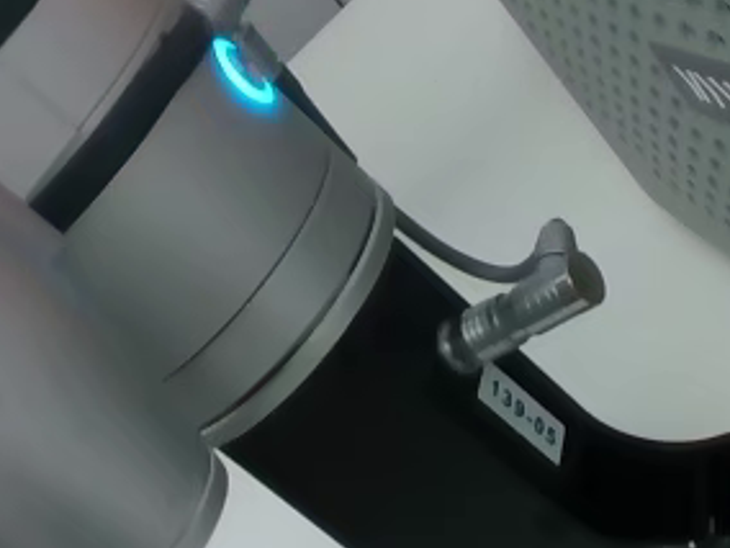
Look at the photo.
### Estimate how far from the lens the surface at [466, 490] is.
Approximately 251 mm.

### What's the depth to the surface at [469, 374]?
245 mm from the camera.

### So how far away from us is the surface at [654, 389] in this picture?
Roughly 434 mm.

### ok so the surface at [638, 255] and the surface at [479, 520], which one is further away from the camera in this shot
That would be the surface at [638, 255].

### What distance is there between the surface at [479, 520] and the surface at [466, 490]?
Close to 9 mm.

